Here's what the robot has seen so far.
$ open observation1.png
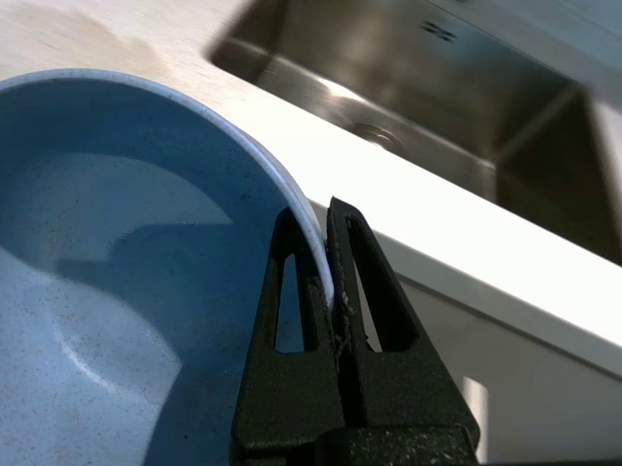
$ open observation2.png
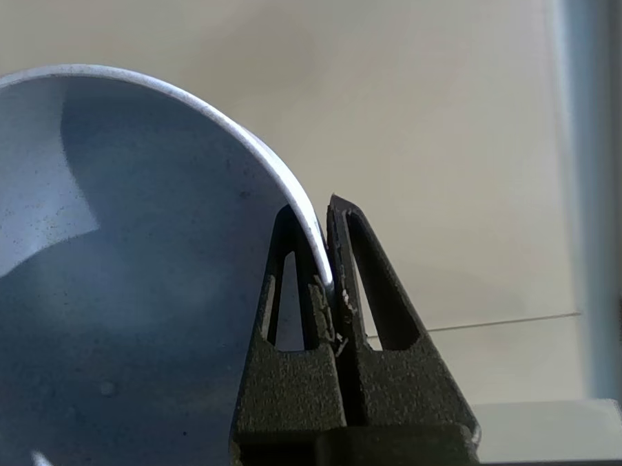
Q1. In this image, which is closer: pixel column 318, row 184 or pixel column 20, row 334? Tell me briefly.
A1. Should be pixel column 20, row 334.

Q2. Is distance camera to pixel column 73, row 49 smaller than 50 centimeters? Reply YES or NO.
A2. YES.

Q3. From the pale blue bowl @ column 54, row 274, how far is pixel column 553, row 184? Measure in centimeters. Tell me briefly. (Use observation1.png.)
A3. That's roughly 63.5 centimeters.

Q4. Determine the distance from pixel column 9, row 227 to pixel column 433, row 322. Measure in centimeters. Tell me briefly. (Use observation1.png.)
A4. It's about 40.1 centimeters.

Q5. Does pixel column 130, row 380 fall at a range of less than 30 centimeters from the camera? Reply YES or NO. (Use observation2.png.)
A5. YES.

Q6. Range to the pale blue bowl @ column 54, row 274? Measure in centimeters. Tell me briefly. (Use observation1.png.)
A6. 17.1 centimeters from the camera.

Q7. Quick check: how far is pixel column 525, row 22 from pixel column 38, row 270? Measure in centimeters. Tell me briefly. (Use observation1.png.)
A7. The distance is about 73.3 centimeters.

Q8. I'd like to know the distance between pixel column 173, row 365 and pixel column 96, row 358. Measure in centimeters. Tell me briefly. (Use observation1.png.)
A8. Straight line: 3.0 centimeters.

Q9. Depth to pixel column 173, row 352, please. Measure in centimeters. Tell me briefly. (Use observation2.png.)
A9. The camera is 17.4 centimeters from pixel column 173, row 352.

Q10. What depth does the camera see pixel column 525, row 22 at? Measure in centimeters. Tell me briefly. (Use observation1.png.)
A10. 67.3 centimeters or so.

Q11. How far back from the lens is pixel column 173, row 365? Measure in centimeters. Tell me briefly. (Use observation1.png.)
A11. 17.6 centimeters, roughly.

